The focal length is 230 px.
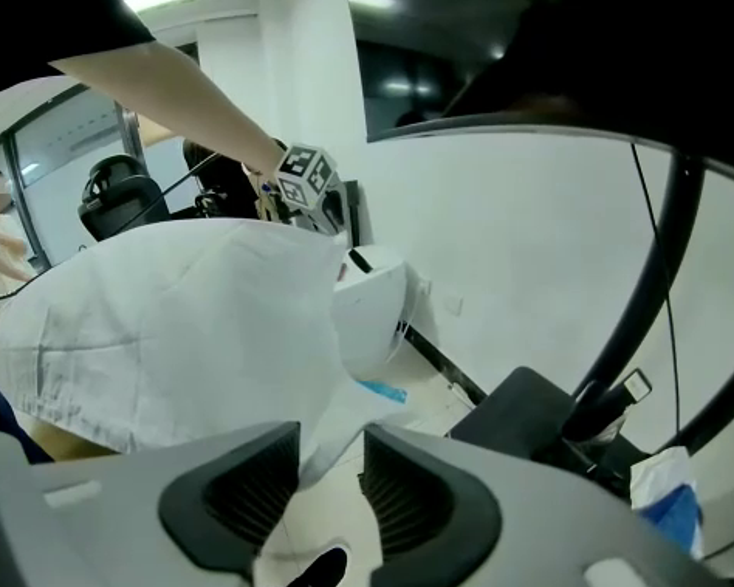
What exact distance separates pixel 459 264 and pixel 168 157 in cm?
293.8

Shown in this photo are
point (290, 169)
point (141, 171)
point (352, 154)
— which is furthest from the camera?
point (352, 154)

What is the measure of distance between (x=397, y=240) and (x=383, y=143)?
1.602 feet

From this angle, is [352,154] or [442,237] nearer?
[442,237]

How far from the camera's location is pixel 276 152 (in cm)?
35.8

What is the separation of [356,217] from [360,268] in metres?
0.548

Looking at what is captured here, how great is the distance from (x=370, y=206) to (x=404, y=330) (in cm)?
73.3

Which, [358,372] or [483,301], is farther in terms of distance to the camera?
[358,372]

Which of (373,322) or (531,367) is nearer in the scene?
(531,367)

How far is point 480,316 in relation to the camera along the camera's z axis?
861mm

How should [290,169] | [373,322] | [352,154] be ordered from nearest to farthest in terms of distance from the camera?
[290,169], [373,322], [352,154]

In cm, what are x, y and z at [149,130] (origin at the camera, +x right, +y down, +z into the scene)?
(-218.2, -178.5, 156.2)

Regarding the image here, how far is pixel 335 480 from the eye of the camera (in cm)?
71.3

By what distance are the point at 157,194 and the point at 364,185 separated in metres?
1.053

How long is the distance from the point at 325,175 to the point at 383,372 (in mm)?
999

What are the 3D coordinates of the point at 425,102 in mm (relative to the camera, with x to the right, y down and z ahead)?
(90, -273, 289)

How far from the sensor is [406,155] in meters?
0.954

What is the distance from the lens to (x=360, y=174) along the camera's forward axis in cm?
131.4

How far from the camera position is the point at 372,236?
1.410m

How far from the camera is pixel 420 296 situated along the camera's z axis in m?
1.159

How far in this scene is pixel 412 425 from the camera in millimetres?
898

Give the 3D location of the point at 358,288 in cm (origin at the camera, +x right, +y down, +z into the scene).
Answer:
(-3.5, -2.0, 98.9)

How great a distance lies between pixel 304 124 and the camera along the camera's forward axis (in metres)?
1.765
